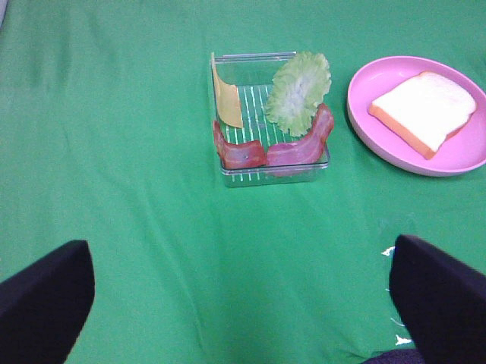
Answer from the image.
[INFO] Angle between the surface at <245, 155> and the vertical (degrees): 85
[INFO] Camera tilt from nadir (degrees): 29
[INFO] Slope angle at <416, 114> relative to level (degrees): 2
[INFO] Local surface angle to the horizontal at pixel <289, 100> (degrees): 47
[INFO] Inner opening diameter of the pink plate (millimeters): 196
